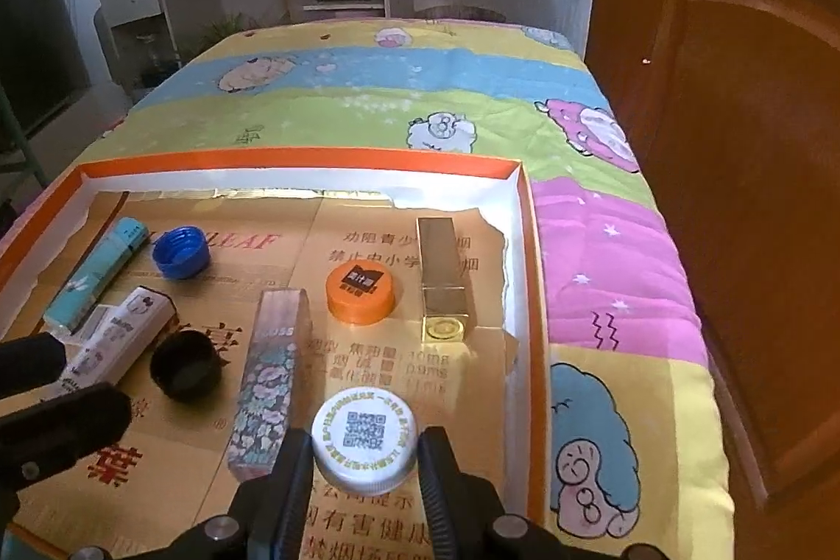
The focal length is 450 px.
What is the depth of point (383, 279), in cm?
19.6
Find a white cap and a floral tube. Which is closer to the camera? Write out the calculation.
White cap: at (366, 438), depth ≈ 11.7 cm
Floral tube: at (266, 385), depth ≈ 15.5 cm
Compare the depths: 11.7 < 15.5
Closer: white cap
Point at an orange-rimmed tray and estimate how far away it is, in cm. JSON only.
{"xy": [535, 341], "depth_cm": 15.7}
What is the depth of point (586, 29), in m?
0.91
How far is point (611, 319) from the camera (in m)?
0.19
